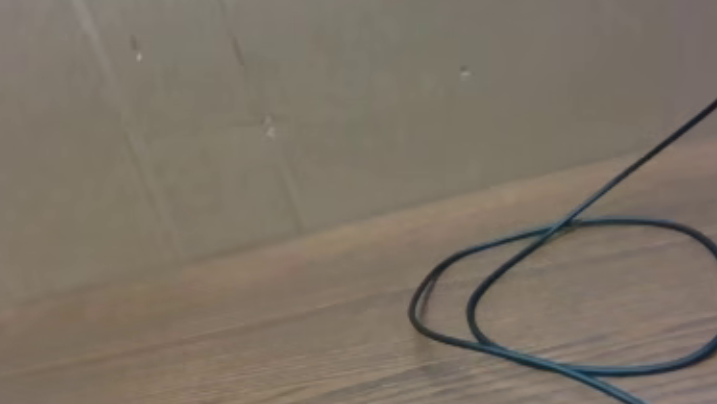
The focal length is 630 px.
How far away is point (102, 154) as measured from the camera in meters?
0.647

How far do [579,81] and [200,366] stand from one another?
16.09 inches

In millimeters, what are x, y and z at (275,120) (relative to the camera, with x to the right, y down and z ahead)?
(-82, -79, 616)

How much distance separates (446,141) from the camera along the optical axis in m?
0.611

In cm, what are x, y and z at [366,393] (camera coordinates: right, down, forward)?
(0.5, 12.2, 39.3)

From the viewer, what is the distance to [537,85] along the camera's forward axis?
584mm

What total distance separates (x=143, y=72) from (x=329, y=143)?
197 millimetres

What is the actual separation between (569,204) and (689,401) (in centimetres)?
24.2

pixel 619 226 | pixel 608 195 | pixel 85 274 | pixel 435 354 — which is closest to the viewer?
pixel 435 354

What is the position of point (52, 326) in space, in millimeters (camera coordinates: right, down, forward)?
(-331, 133, 637)

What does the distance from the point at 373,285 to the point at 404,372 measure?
0.122m

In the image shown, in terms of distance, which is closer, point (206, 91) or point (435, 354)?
point (435, 354)

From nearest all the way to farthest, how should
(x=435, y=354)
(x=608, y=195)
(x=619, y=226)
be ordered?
(x=435, y=354) < (x=619, y=226) < (x=608, y=195)

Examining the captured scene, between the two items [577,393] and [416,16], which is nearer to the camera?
[577,393]

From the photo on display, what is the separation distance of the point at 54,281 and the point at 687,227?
25.61 inches

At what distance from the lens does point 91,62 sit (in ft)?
2.004

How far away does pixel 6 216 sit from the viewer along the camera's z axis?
2.249 ft

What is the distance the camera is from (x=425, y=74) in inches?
23.16

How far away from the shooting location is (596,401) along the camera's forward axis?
0.335 m

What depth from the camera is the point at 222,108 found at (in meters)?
0.617

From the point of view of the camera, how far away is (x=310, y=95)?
60.5 cm

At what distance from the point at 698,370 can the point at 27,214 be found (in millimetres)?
659

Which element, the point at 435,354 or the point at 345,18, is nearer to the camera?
the point at 435,354
